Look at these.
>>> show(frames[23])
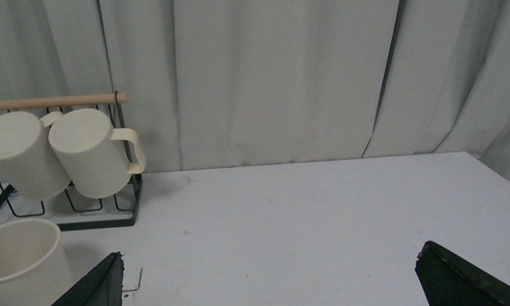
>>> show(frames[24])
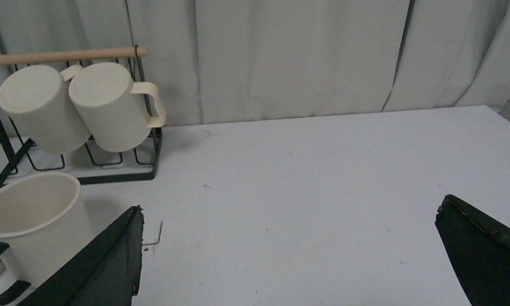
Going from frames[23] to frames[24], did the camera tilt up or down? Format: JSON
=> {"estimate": "down"}
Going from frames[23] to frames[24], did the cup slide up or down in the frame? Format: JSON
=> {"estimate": "up"}
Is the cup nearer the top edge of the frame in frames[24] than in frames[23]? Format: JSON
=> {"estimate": "yes"}
